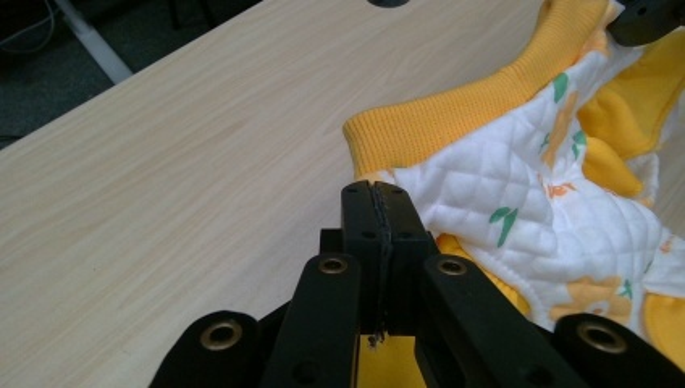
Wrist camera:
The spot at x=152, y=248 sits 9.1 inches from the camera.
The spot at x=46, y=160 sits 10.6 inches from the camera.
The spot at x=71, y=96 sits 46.3 inches from the camera.
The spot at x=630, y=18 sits 5.6 inches from the camera.
